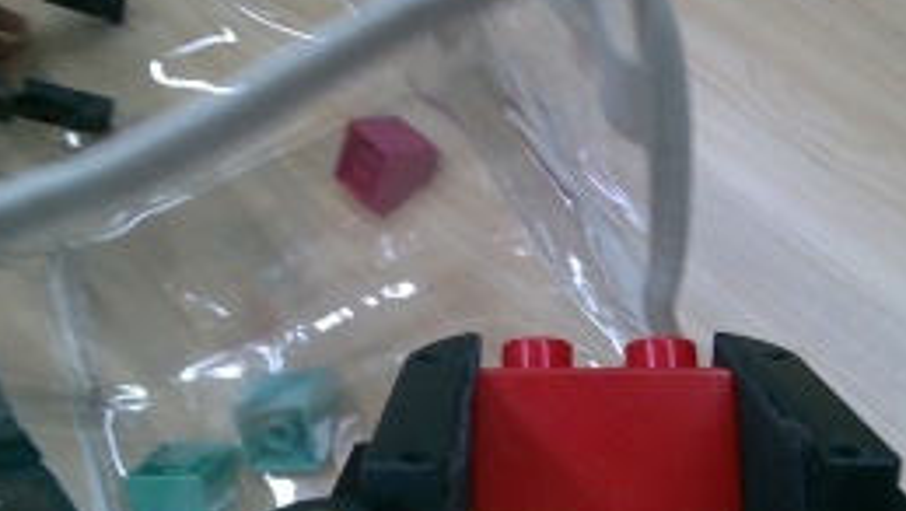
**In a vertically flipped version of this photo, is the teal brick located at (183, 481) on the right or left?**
Left.

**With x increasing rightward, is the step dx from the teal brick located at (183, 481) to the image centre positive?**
Yes.

